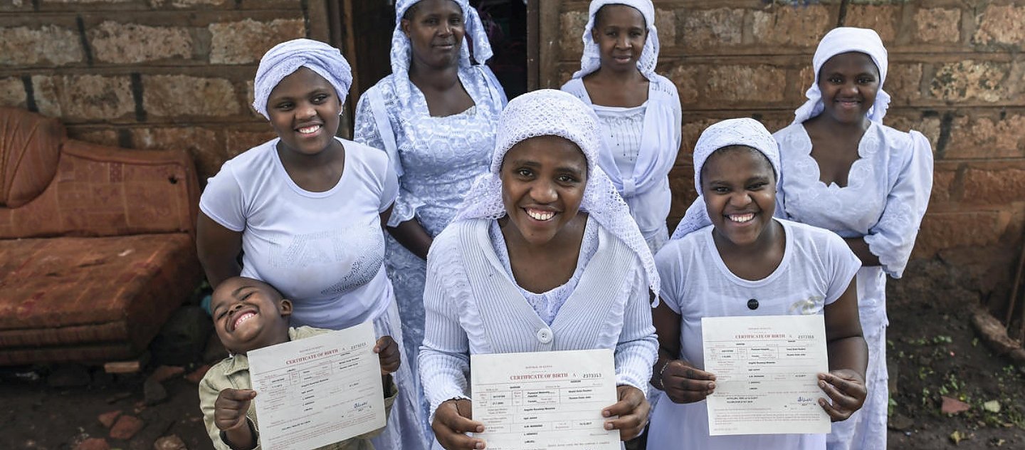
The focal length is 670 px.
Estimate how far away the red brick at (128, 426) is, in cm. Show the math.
Edge pixels: (111, 427), (142, 427)
Real size ≈ 17.9 cm
Size in the image = 142 - 111 = 31 px
Distance from the camera = focal length × real size / size in the image = 670 × 17.9 / 31 = 386.9 cm
